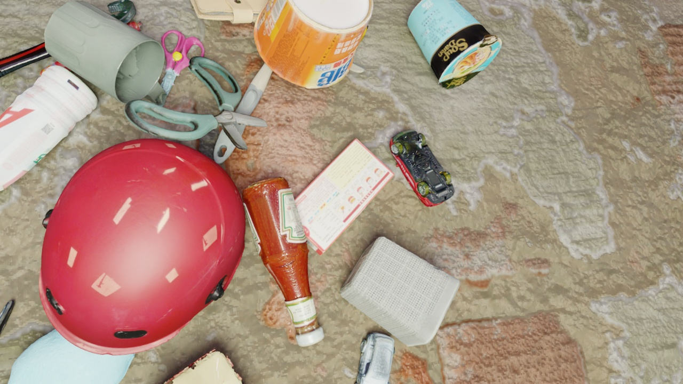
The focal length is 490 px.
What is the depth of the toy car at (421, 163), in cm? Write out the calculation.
Edge pixels: (398, 133), (444, 201)
Physical size across the view ≈ 11.9 cm
Apparent size = √((444 - 398)² + (201 - 133)²) = 82 px
Depth = focal length × physical size / apparent size = 490 × 11.9 / 82 = 71.1 cm
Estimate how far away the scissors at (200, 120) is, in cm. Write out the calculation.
Edge pixels: (143, 131), (227, 71)
Physical size across the view ≈ 12.7 cm
Apparent size = √((227 - 143)² + (131 - 71)²) = 103 px
Depth = focal length × physical size / apparent size = 490 × 12.7 / 103 = 60.4 cm
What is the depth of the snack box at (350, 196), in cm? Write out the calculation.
Edge pixels: (383, 163), (307, 243)
Physical size across the view ≈ 15.1 cm
Apparent size = √((383 - 307)² + (243 - 163)²) = 110 px
Depth = focal length × physical size / apparent size = 490 × 15.1 / 110 = 67.3 cm
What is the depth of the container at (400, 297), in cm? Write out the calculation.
Edge pixels: (354, 265), (444, 318)
Physical size across the view ≈ 13.1 cm
Apparent size = √((444 - 354)² + (318 - 265)²) = 104 px
Depth = focal length × physical size / apparent size = 490 × 13.1 / 104 = 61.7 cm
